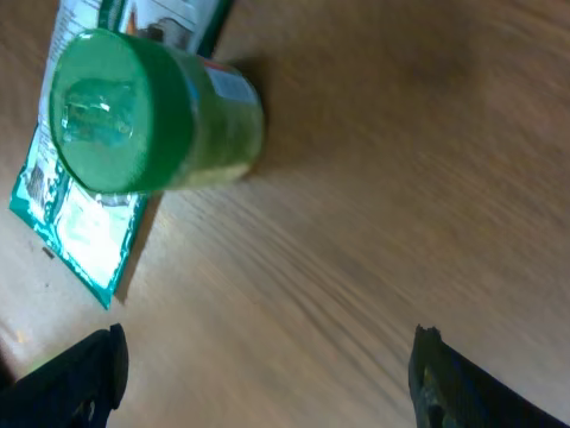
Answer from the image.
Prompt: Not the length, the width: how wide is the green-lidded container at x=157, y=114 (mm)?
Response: The real-world width of the green-lidded container at x=157, y=114 is close to 59 millimetres.

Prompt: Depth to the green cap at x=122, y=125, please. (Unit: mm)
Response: Along the camera's viewing axis, the green cap at x=122, y=125 is 147 millimetres out.

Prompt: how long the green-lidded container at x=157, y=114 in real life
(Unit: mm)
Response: The longest side of the green-lidded container at x=157, y=114 is approximately 99 millimetres.

